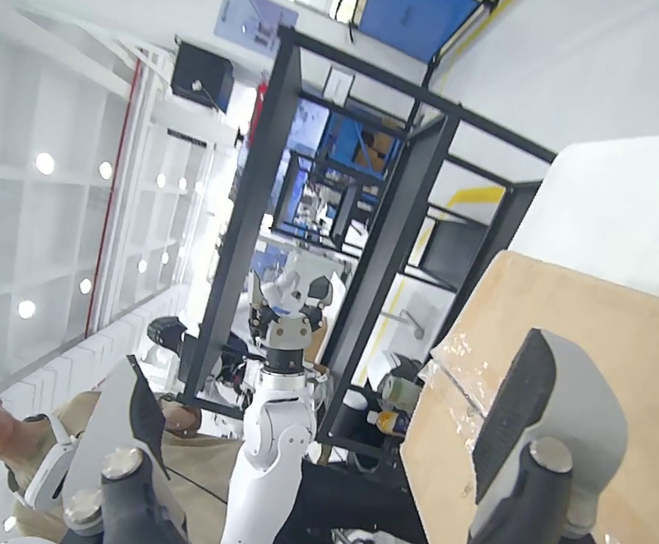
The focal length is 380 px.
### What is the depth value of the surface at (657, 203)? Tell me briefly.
14.9 in.

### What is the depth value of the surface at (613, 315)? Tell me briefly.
7.7 in.

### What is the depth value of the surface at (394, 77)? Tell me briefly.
29.5 in.

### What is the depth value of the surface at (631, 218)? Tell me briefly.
16.1 in.

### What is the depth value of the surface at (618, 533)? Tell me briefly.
6.0 in.

